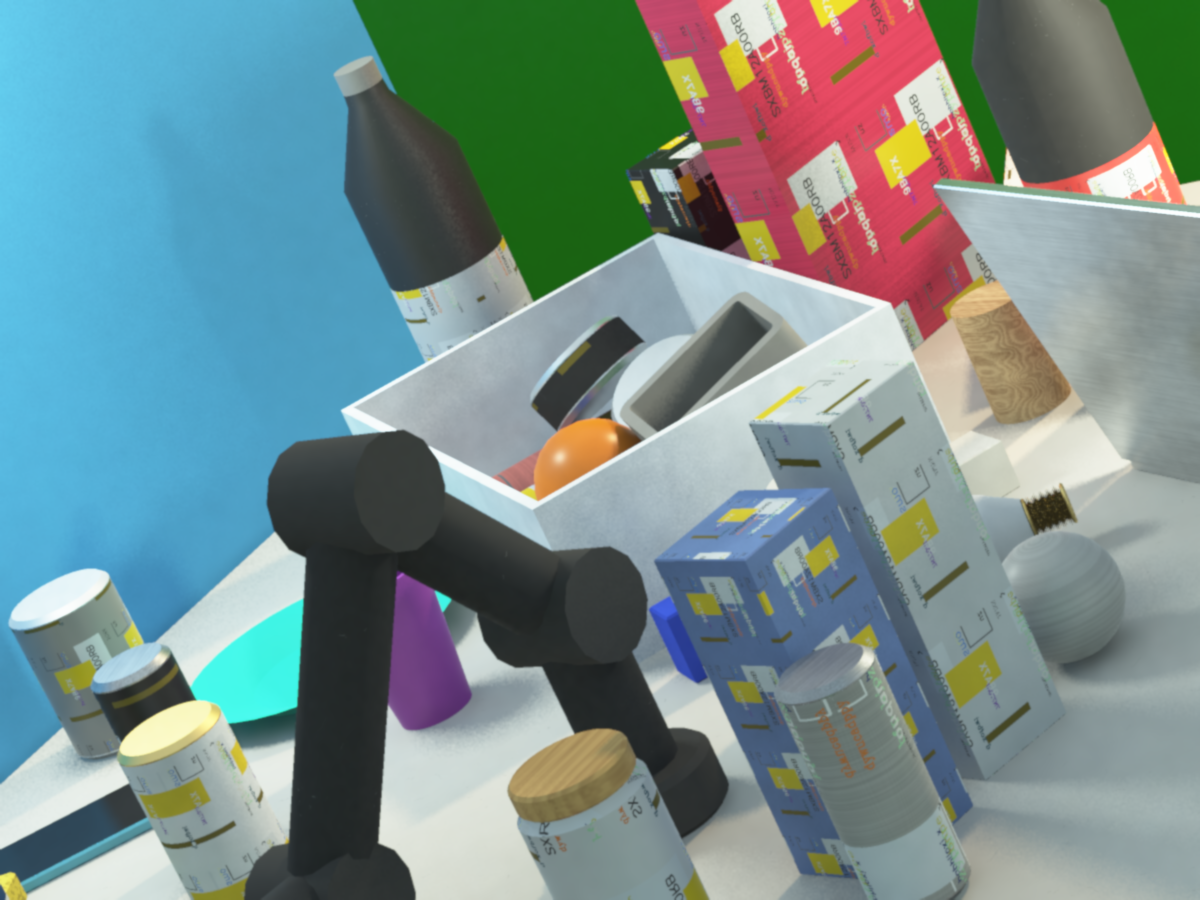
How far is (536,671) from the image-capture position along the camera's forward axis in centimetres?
244.1

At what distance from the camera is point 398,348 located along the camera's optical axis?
3056 mm

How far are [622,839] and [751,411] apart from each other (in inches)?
20.53

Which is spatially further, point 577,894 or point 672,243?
point 672,243

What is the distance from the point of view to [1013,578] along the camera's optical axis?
2.097 m

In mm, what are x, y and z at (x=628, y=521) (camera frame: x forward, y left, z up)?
(2365, -17, -43)

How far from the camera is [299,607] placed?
268.1cm

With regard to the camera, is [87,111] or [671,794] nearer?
[671,794]

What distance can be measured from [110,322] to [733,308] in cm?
55.9

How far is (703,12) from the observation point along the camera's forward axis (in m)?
2.560

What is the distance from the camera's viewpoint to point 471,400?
2716 millimetres

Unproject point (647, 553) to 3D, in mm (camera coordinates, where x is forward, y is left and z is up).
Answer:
(2373, -29, -63)

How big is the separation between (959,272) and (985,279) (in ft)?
0.088

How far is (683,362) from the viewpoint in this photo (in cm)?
246.5

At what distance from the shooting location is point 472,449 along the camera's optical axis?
2722 millimetres

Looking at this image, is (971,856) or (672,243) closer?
(971,856)

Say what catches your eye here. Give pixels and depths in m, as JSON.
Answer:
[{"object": "jar", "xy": [600, 823], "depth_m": 1.908}]

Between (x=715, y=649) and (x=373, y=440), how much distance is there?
20.3cm
